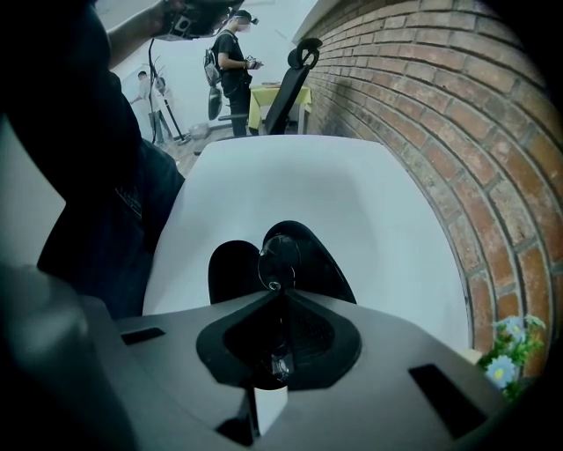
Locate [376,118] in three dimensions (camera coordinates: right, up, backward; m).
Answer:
(0.359, 0.406, -0.361)

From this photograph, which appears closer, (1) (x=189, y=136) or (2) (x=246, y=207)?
(2) (x=246, y=207)

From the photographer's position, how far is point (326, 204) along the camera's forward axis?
228 millimetres

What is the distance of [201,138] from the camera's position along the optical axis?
191.1cm

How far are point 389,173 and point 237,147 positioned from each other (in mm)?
420

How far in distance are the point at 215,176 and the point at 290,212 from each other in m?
0.195

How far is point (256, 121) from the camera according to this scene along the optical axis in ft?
3.977

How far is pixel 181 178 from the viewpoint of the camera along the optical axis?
27.1cm

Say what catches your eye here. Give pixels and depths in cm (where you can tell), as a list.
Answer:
- brick wall [457,115]
- case [230,271]: 14.5 cm
- white table [352,202]: 23.1 cm

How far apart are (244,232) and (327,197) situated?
159 mm

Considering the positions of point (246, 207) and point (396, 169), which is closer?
point (246, 207)

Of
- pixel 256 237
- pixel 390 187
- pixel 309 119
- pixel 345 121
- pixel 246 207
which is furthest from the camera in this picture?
pixel 309 119

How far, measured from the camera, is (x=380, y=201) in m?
0.234

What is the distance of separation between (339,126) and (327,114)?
250 millimetres

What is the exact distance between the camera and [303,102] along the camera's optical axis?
1.145 m

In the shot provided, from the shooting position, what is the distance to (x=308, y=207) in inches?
8.88

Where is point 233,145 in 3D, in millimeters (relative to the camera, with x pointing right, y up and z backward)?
(-142, 228, -337)

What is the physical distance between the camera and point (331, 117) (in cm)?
75.3
